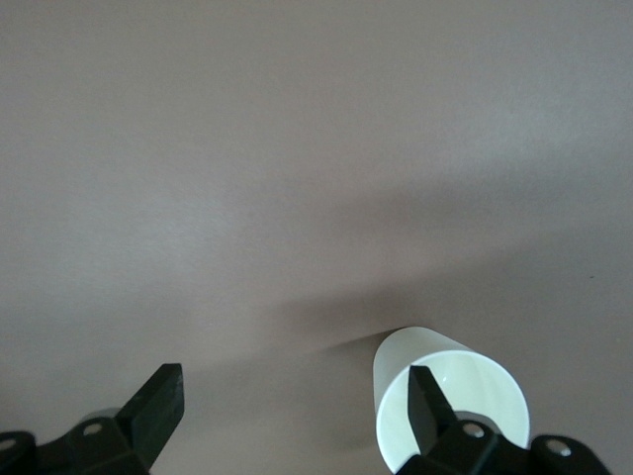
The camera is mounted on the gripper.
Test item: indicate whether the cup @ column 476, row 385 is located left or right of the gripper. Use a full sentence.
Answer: Aligning the TCP with the cup @ column 476, row 385 requires a shift to the right.
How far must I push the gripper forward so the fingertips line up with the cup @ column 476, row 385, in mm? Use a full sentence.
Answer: Measured along the approach axis, the fingertips are short of the cup @ column 476, row 385 by 82 millimeters.
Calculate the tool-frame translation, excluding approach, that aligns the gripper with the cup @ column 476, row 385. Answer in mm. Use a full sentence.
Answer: The sideways and vertical offset from the gripper's axis to the cup @ column 476, row 385 is 113 millimeters to the right and 39 millimeters down.
